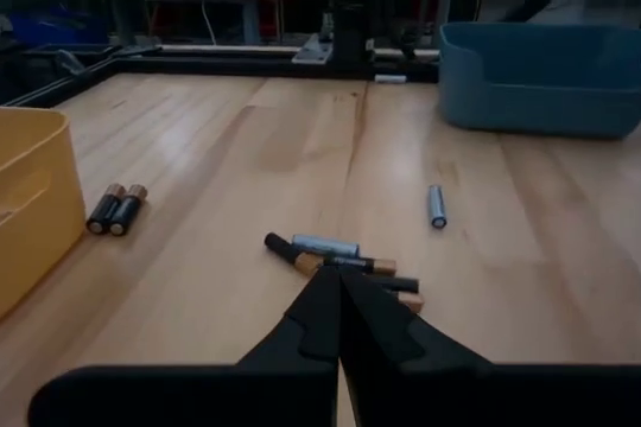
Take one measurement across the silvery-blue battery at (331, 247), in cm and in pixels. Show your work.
Physical size: about 4.3 cm
Edges: (292, 240), (358, 253)
Size in pixels = sqrt((358 - 292)^2 + (253 - 240)^2) = 67 px
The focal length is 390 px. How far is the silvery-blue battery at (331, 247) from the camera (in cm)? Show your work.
Depth = focal length * physical size / size in pixels = 390 * 4.3 / 67 = 25.0 cm
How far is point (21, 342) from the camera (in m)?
0.196
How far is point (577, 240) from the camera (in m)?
0.254
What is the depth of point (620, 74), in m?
0.405
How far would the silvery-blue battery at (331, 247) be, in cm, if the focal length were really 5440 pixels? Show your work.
Depth = focal length * physical size / size in pixels = 5440 * 4.3 / 67 = 349.1 cm
